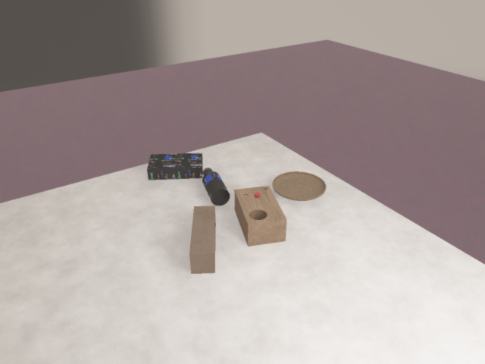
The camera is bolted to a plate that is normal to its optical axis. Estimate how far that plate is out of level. 60 deg
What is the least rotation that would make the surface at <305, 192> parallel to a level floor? 0 deg
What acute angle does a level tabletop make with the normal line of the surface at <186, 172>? 0 deg
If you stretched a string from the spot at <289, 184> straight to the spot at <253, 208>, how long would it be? 25 centimeters
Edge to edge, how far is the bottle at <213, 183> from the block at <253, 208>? 3 centimeters
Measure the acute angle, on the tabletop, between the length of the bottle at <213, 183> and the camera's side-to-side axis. 72 deg
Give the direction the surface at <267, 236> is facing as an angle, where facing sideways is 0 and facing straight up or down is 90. 0 deg
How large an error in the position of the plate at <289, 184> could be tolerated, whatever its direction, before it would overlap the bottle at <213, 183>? 13 centimeters
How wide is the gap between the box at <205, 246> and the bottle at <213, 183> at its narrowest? 8 centimeters
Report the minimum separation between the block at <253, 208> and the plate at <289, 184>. 5 centimeters
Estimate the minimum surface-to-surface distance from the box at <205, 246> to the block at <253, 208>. 6 centimeters
